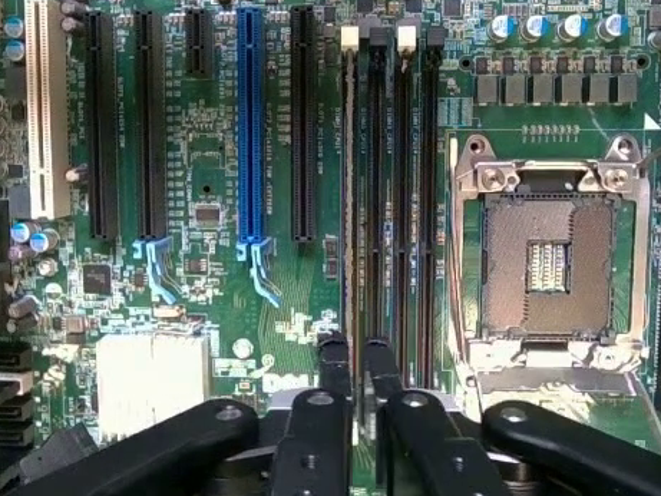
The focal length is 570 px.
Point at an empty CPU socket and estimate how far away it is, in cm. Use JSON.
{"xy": [551, 260], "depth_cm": 22.0}
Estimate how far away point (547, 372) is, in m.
0.218
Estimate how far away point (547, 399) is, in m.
0.224
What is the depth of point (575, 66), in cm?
21.5
